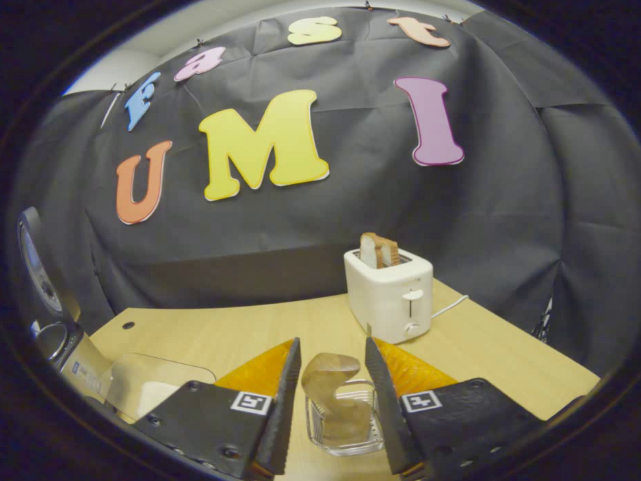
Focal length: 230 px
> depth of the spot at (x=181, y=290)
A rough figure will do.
approx. 62 centimetres
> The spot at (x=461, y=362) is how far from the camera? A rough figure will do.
approx. 26 centimetres
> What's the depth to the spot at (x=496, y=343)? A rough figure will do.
approx. 27 centimetres
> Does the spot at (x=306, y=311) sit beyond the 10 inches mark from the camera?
yes
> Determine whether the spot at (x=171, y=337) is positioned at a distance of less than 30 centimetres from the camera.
no
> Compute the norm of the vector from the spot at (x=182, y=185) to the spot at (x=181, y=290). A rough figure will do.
approx. 38 centimetres
